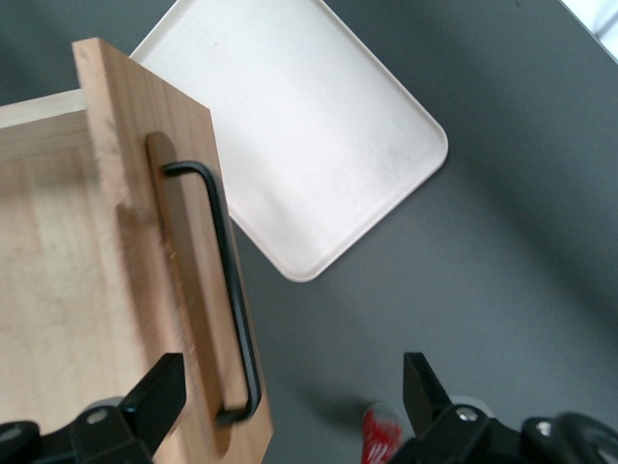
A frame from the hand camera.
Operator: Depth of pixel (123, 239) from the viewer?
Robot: 15.7cm
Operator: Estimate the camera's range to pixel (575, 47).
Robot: 42.3cm
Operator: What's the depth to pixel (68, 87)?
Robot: 52.0cm
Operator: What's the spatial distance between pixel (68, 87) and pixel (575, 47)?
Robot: 65.4cm
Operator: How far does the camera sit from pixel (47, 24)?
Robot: 51.4cm
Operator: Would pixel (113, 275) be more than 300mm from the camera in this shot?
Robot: nope
